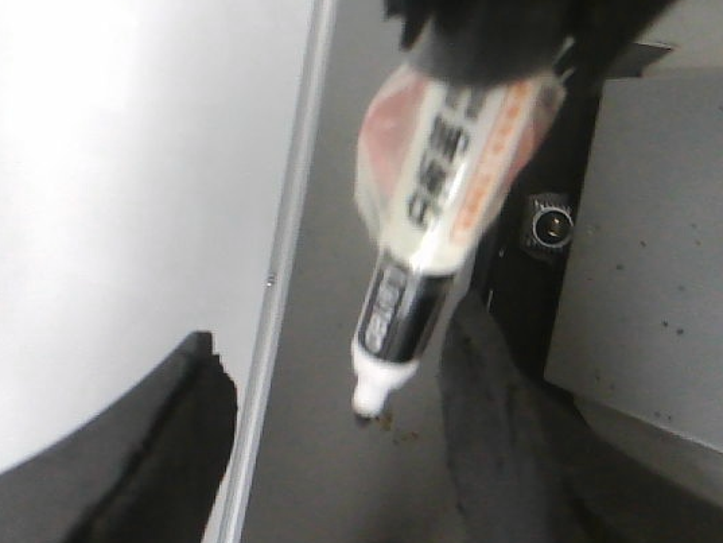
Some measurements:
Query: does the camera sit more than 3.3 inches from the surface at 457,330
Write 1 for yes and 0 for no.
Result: 1
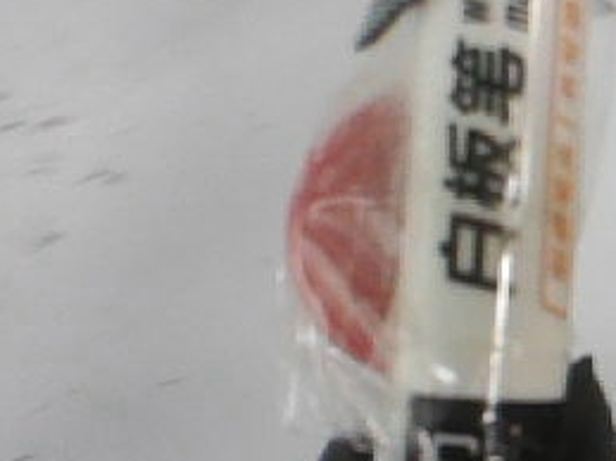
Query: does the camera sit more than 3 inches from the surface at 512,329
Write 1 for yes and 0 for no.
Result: 1
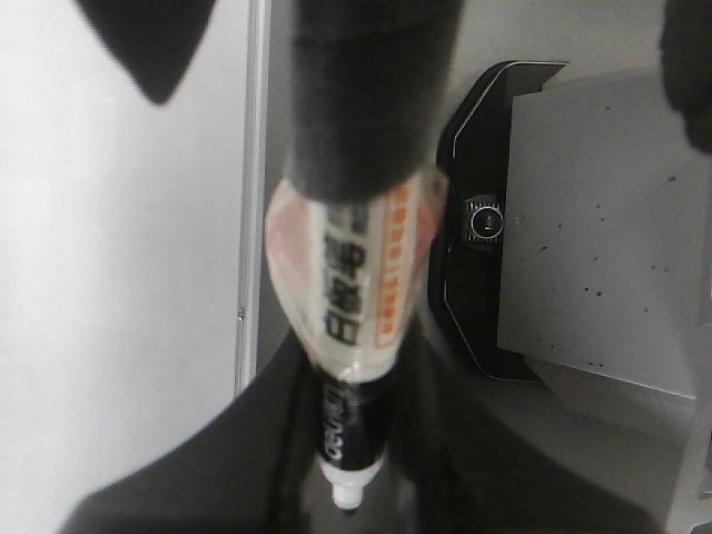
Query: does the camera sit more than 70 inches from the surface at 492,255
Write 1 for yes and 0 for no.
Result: 0
